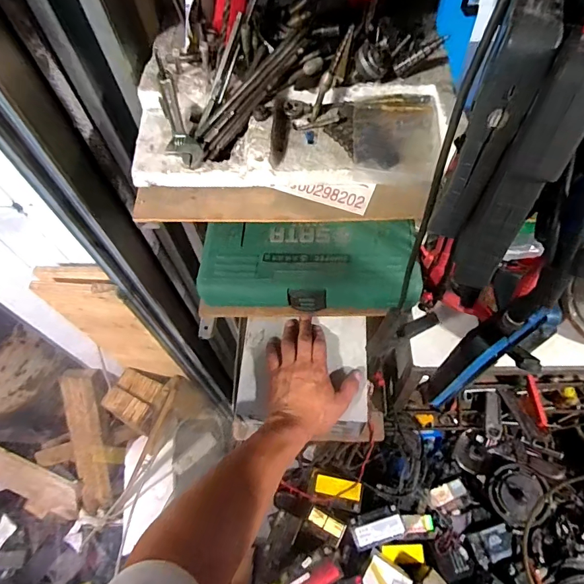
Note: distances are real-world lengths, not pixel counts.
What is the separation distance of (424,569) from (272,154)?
4.134ft

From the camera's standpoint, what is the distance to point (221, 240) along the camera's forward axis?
0.557 meters

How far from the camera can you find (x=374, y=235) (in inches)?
21.56

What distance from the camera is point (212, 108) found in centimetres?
37.0

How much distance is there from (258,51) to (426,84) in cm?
15.2

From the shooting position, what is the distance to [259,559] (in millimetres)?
1313

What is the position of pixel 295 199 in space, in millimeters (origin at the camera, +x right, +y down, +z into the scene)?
(3, -80, 362)

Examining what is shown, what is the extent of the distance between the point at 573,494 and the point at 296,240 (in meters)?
1.330

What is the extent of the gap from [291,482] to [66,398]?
72.9cm

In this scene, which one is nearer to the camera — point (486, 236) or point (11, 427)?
point (486, 236)

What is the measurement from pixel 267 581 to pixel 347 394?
39.01 inches

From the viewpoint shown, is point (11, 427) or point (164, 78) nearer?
point (164, 78)

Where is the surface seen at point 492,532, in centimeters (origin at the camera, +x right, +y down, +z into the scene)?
(61.7, 74.1, 127.6)

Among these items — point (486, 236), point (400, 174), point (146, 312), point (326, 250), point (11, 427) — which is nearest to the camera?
point (486, 236)

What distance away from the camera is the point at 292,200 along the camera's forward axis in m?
0.362

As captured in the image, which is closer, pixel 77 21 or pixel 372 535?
pixel 77 21

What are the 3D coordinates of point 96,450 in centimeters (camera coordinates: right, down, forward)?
(-60.8, 49.3, 128.8)

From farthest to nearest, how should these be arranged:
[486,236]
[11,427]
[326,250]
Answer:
[11,427] → [326,250] → [486,236]

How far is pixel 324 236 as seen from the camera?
55.8 centimetres

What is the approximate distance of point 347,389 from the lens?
627 millimetres

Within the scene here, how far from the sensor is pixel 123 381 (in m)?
0.986

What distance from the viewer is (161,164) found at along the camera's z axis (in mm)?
353

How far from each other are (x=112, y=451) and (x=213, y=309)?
996mm
